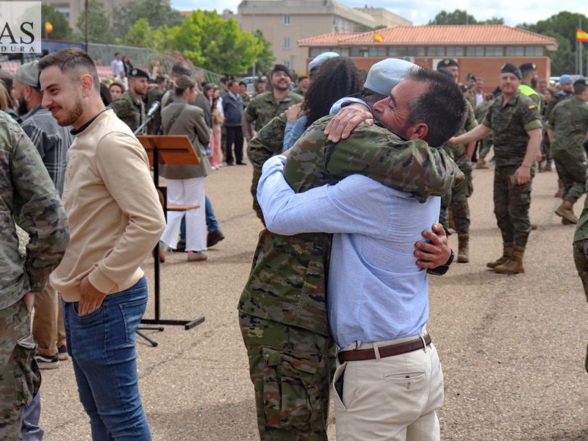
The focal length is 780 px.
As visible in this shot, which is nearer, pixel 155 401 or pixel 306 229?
pixel 306 229

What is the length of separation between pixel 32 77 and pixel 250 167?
14762mm

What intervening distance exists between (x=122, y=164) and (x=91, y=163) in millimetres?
135

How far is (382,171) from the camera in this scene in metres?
2.39

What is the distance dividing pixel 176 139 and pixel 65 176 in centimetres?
350

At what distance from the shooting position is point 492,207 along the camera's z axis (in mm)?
13202

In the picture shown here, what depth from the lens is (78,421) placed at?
4.68 meters

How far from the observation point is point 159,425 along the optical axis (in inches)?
182

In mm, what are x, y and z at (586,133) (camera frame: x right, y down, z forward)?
(4358, -1301, 11493)

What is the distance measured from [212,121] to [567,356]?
45.0ft

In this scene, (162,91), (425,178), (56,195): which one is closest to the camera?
(425,178)

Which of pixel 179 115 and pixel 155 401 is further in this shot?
pixel 179 115

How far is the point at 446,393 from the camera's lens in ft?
16.6

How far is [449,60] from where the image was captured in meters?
11.7

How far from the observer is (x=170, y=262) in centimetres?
916

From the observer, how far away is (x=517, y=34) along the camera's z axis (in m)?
76.0

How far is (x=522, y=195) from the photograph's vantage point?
8245 millimetres

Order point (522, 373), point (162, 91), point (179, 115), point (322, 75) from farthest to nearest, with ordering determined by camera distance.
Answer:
1. point (162, 91)
2. point (179, 115)
3. point (522, 373)
4. point (322, 75)

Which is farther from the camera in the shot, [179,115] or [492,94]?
[492,94]

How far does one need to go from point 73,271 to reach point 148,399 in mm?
2038

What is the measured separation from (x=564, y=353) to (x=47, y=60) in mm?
4290

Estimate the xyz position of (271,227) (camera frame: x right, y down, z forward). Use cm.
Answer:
(-7, 2, 254)

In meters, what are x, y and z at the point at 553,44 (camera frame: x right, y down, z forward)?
(24.11, -16.35, 71.66)
